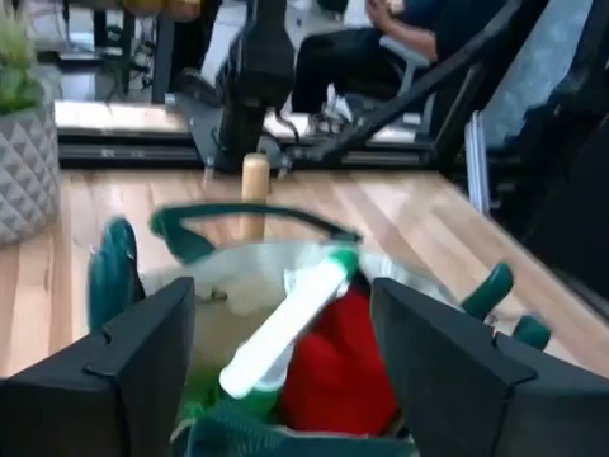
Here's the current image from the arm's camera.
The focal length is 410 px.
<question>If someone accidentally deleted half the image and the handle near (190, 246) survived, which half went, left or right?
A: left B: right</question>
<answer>B</answer>
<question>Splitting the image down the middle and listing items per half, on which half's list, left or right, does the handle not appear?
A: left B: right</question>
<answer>B</answer>
